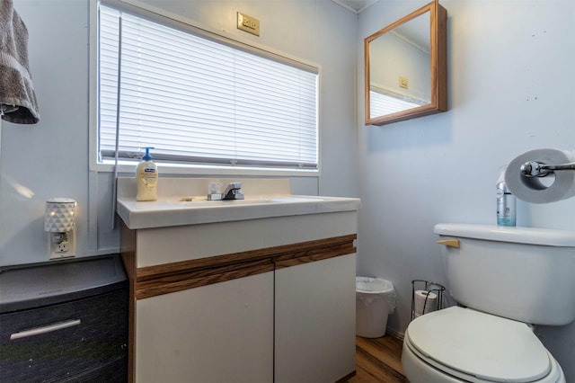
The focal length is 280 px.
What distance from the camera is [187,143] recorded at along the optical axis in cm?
136

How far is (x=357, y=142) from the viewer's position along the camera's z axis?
1974 millimetres

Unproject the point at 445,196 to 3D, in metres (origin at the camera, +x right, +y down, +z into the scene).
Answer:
(0.83, 0.03, 1.50)

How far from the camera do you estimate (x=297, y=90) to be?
68.3 inches

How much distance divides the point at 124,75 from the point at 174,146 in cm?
35

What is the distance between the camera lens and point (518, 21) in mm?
1244

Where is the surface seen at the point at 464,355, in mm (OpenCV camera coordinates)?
(520, 480, 832)

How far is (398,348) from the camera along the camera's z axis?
161 cm

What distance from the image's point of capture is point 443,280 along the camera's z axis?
152 centimetres

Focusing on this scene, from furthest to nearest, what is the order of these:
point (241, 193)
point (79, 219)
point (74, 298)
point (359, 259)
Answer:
point (359, 259) > point (241, 193) > point (79, 219) > point (74, 298)

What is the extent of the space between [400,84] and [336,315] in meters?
1.30

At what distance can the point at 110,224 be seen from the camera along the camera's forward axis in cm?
115

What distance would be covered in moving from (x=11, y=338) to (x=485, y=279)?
1.56 metres

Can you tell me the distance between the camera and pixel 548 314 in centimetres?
104

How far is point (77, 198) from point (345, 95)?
1611 millimetres

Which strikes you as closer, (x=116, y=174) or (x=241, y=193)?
(x=116, y=174)

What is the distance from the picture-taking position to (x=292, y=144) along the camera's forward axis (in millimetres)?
1728

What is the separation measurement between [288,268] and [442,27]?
1.43 metres

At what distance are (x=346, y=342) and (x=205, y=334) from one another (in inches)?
26.4

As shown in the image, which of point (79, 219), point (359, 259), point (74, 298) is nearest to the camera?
point (74, 298)

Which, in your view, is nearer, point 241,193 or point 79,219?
point 79,219

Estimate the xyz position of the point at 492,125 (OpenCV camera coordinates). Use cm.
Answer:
(96, -31, 133)
